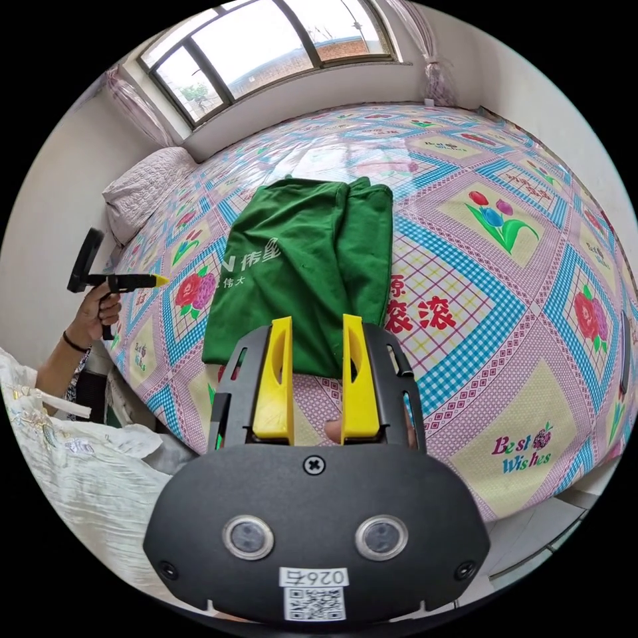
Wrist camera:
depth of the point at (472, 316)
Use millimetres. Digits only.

188

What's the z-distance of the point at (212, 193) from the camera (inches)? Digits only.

25.2

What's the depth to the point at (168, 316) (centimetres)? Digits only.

38.0

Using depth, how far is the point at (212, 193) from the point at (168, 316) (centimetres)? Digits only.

62.9

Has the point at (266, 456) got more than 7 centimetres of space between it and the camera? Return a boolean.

false

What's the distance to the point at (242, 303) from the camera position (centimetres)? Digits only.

27.5

